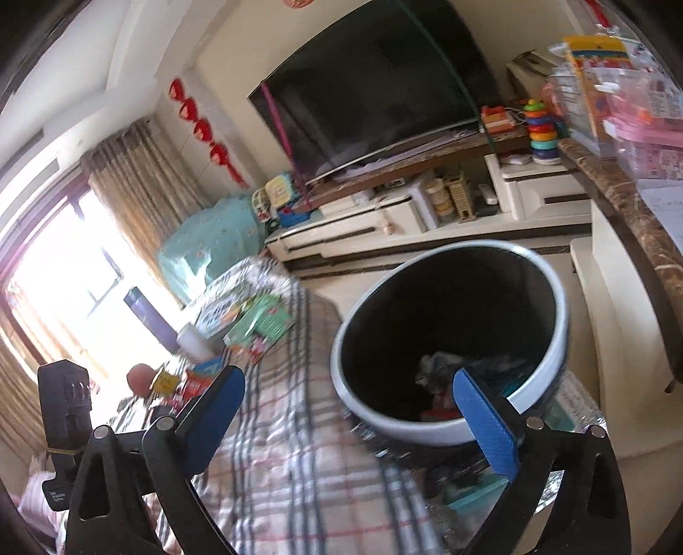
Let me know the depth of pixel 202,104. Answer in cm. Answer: About 136.1 centimeters.
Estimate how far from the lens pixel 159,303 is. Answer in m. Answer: 2.068 meters or so.
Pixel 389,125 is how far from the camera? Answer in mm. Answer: Roughly 988 millimeters.
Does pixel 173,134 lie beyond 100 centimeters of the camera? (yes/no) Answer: Yes
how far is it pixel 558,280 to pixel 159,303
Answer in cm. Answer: Just about 275.2 centimeters.
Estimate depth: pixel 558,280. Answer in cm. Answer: 14.0 centimeters or so.
